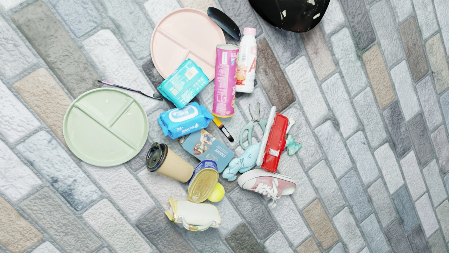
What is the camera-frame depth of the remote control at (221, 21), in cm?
96.2
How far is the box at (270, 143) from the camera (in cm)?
106.9
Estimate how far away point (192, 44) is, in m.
0.938
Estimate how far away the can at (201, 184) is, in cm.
101.1
